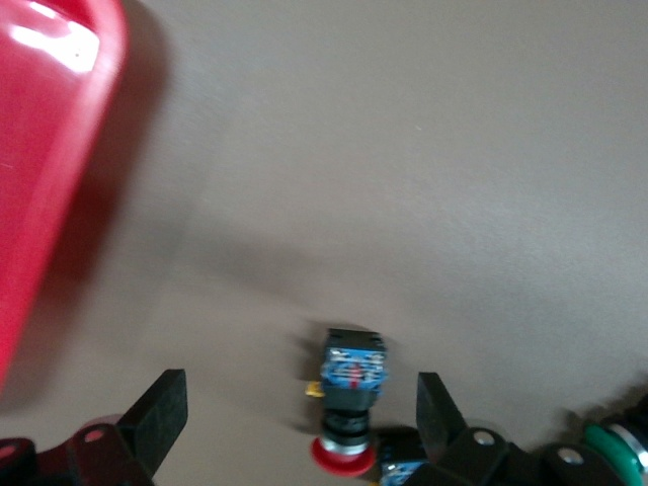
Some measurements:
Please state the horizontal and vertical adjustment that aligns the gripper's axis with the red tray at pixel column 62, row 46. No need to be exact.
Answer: 5 inches left and 6 inches up
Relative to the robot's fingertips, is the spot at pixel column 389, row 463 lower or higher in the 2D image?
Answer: lower
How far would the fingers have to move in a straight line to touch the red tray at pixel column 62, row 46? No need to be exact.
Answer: 8 inches
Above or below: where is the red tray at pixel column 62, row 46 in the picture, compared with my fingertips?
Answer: above
